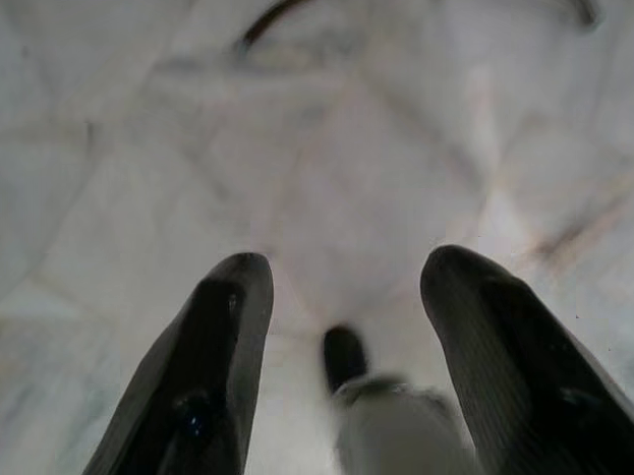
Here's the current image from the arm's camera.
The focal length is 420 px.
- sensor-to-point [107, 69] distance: 825 millimetres.
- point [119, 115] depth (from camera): 807 millimetres.
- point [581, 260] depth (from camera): 684 millimetres.
